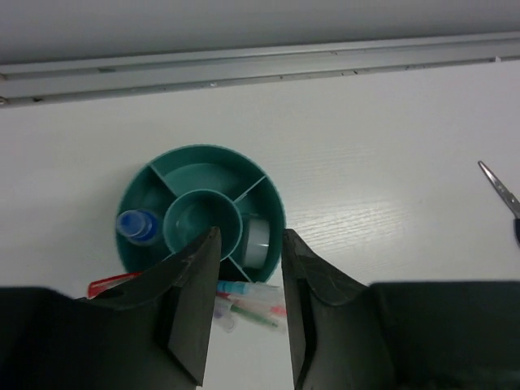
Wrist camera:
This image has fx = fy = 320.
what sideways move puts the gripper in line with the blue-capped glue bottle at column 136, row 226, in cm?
left: 7.7
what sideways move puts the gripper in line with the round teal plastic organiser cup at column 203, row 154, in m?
left: 0.052
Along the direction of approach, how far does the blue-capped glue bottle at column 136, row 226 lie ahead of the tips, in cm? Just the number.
3.7
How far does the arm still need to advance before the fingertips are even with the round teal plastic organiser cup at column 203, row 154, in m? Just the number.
0.150
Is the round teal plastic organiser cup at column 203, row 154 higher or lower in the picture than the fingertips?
higher
